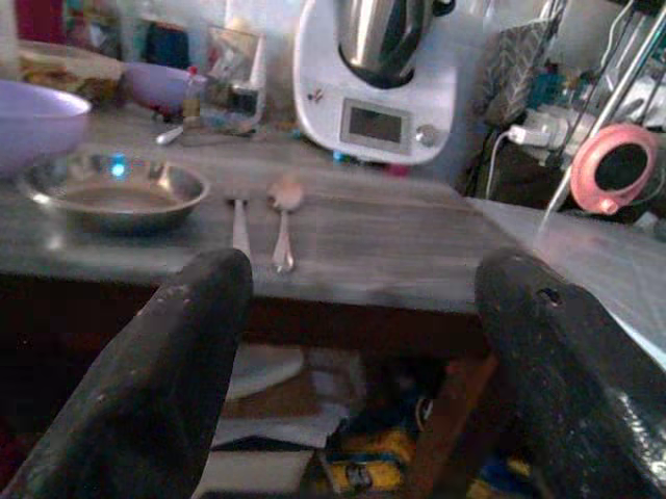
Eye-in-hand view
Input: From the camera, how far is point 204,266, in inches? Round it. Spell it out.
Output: three inches
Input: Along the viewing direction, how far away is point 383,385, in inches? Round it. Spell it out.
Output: forty inches
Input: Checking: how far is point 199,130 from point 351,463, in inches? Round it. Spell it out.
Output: twenty-eight inches
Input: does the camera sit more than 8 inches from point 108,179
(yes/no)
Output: yes
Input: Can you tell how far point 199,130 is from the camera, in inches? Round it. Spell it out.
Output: twenty-six inches
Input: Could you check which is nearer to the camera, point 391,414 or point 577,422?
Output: point 577,422
